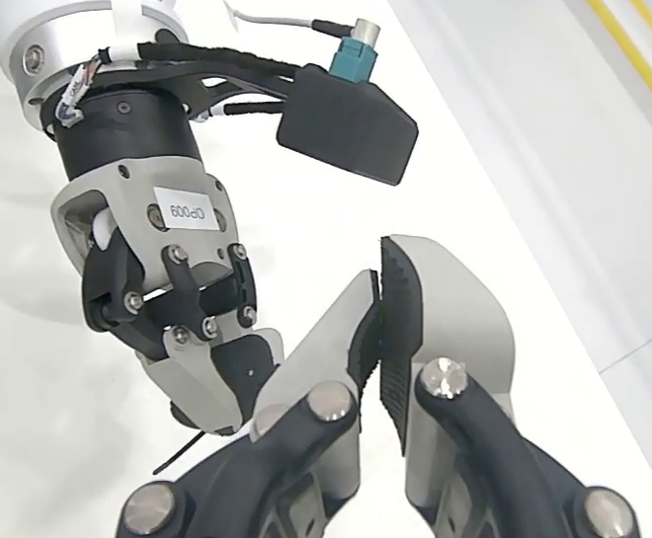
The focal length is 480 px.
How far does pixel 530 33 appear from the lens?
146.1 centimetres

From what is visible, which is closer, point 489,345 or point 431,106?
point 489,345

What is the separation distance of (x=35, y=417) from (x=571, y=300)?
44.65 inches

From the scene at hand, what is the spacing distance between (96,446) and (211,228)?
0.245m

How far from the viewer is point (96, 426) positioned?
39.3cm

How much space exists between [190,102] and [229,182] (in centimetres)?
25.1

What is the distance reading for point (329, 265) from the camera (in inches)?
18.72

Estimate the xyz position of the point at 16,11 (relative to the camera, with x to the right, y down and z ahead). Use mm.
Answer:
(-134, -110, 213)

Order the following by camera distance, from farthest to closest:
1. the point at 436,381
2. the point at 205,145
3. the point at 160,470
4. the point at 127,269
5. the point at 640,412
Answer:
the point at 640,412 > the point at 205,145 > the point at 160,470 > the point at 127,269 > the point at 436,381

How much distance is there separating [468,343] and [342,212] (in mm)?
411

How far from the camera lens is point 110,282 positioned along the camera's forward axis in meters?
0.198

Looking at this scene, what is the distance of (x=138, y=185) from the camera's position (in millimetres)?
204

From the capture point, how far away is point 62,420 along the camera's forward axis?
389 mm

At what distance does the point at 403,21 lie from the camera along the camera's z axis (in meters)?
1.357

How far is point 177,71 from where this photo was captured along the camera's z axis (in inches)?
8.25

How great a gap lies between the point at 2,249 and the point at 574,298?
1.164 metres

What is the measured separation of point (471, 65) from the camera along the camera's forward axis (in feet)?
4.448

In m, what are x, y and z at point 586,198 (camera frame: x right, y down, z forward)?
(0.737, -0.189, 1.277)

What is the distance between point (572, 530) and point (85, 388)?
1.326 feet

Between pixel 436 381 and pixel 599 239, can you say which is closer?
pixel 436 381

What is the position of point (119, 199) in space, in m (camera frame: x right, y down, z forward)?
(-0.081, -0.026, 0.198)

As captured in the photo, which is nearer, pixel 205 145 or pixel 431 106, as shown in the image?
pixel 205 145

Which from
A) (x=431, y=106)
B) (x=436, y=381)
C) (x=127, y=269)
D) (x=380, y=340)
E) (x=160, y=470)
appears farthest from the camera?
(x=431, y=106)
